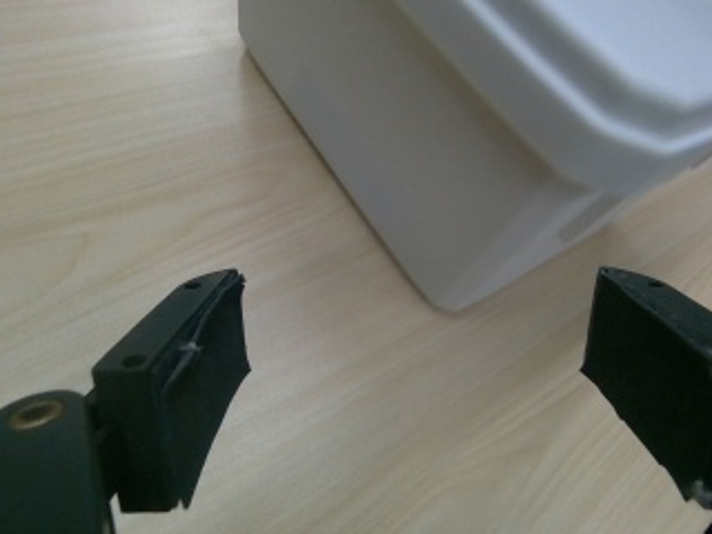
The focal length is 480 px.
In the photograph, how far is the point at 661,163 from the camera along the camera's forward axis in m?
0.13

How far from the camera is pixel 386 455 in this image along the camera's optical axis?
19.8 centimetres

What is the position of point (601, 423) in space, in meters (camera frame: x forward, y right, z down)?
(0.230, 0.120, 0.076)

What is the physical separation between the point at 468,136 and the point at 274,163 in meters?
0.12

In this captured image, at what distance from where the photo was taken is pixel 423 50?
161 mm

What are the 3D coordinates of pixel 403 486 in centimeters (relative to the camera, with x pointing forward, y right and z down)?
(19.4, 1.9, 8.8)

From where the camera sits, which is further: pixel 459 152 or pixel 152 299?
pixel 152 299

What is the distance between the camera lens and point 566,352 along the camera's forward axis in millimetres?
245

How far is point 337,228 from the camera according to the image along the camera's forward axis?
24.5 centimetres

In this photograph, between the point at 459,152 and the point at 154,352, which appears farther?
the point at 459,152

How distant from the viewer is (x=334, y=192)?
255 mm

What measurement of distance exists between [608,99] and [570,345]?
0.16 metres

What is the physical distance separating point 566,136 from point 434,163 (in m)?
0.06

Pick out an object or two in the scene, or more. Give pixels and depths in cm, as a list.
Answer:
- box [477,167]: 16.4 cm

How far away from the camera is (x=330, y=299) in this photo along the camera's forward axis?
22.6 centimetres

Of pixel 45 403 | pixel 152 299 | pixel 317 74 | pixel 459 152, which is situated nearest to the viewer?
pixel 45 403

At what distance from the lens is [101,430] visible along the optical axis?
6.6cm

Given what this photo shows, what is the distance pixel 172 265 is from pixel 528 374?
0.17 metres
